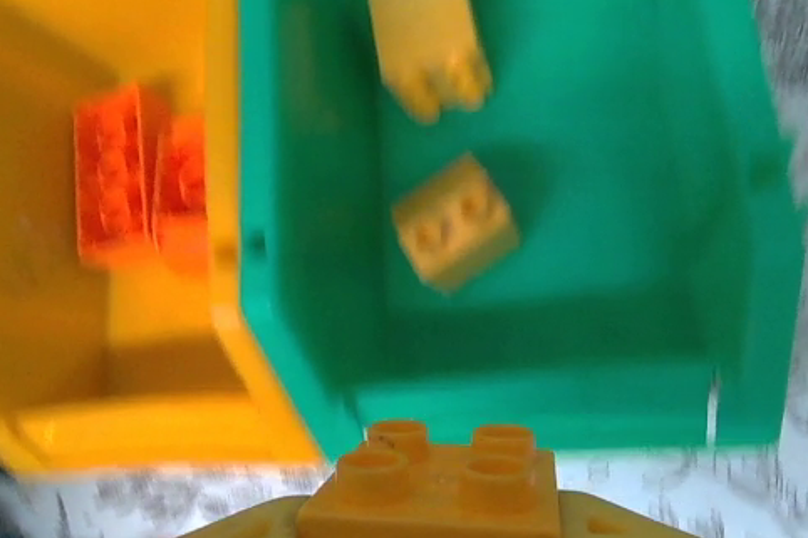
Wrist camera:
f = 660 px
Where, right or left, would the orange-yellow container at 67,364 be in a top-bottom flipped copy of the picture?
left

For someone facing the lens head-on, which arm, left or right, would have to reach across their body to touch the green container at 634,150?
right

